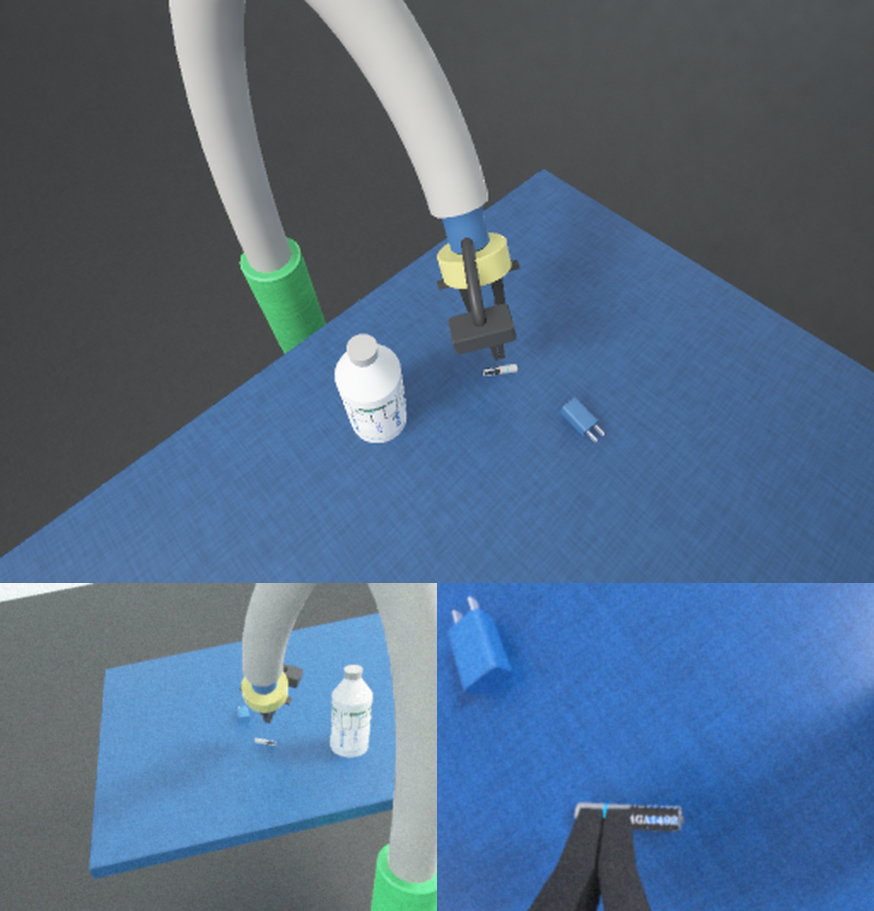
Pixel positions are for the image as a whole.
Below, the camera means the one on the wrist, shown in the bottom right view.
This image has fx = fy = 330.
How far do you reckon the plug at (477, 652) is from the battery at (647, 816) in millimetres?
My estimate is 110 mm.
For the log: distance between point (462, 751) and point (769, 652) in millimetres?
Looks like 164 mm.
How much distance separates the camera from the plug at (477, 652) in millimetres?
Maybe 141 mm.
How far is the battery at (647, 816) from me, looking through this camera in millimetres?
133 mm from the camera.
Depth estimate for point (788, 759), please. In millimetres, please.
That's 133 mm.
